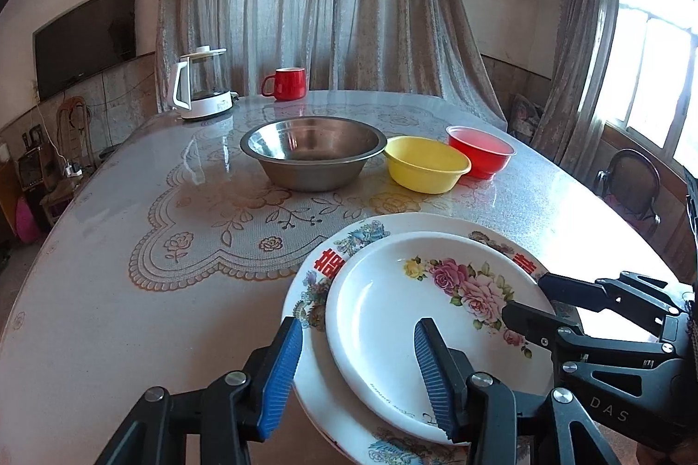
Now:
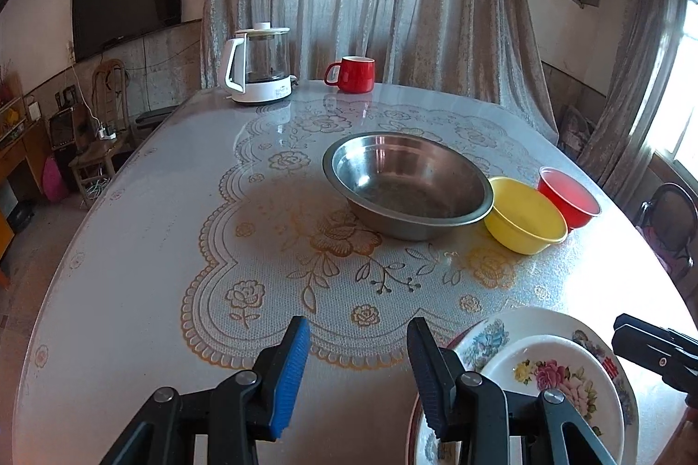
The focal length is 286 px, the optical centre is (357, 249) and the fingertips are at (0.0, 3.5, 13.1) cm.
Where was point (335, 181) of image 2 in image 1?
[246, 150]
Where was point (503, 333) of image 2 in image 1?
[383, 232]
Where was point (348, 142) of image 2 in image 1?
[263, 128]
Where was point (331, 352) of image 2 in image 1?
[239, 271]
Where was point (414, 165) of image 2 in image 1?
[321, 139]
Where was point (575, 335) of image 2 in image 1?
[472, 235]
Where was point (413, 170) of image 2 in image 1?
[321, 144]
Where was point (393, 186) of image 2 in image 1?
[303, 155]
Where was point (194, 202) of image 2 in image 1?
[146, 192]
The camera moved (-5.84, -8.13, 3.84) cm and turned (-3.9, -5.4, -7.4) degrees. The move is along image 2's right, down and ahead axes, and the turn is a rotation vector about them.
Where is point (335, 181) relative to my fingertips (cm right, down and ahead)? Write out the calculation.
Match in image 1: (246, 150)
Lens distortion: too large to triangulate
Depth: about 24.4 cm
Right of the camera: about -1.9 cm
Down from the camera: about -6.0 cm
Offset = (right, down, depth) - fingertips = (-1.9, -6.0, 24.4) - (0.0, 3.5, 13.1) = (-1.9, -9.5, 11.3) cm
Is that point where the fingertips would close? no
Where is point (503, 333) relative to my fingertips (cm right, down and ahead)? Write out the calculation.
Match in image 1: (383, 232)
Lens distortion: too large to triangulate
Depth: about 17.2 cm
Right of the camera: about 10.1 cm
Down from the camera: about 5.8 cm
Offset = (right, down, depth) - fingertips = (10.1, 5.8, 17.2) - (0.0, 3.5, 13.1) = (10.1, 2.3, 4.1) cm
Is that point where the fingertips would close? no
